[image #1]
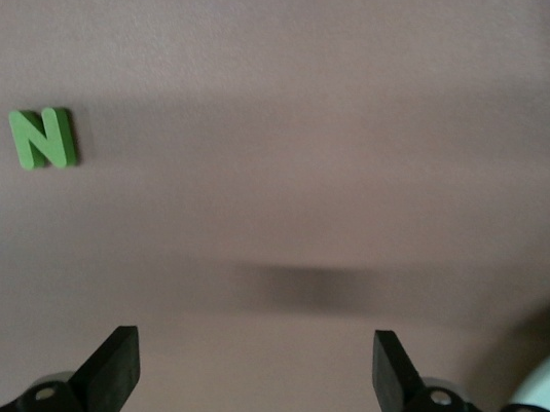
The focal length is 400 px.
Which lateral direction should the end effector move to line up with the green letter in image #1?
left
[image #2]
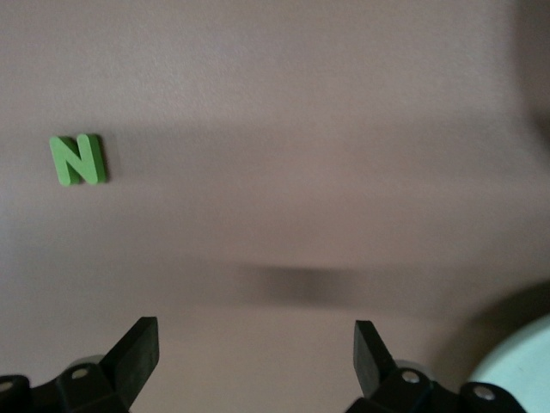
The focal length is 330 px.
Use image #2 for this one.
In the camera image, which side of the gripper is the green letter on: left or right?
left
